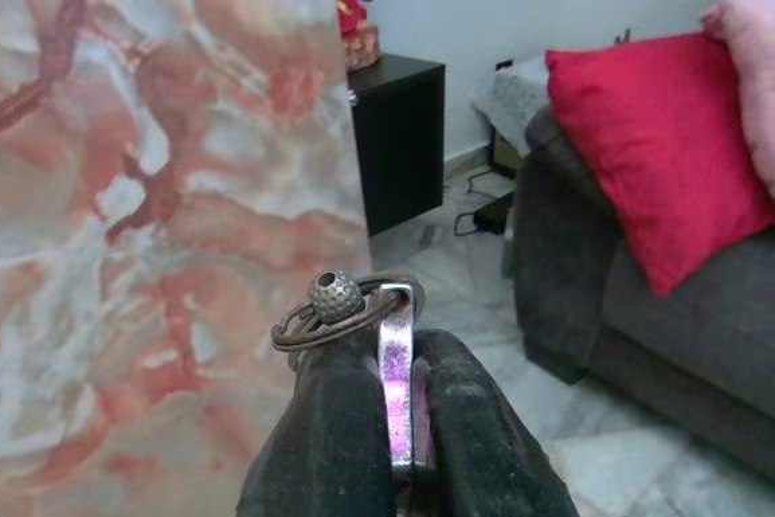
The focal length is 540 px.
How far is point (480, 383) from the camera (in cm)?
7.3
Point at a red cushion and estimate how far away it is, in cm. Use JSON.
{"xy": [681, 184], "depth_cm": 72.1}
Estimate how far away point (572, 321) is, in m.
0.983
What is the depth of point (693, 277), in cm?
77.4
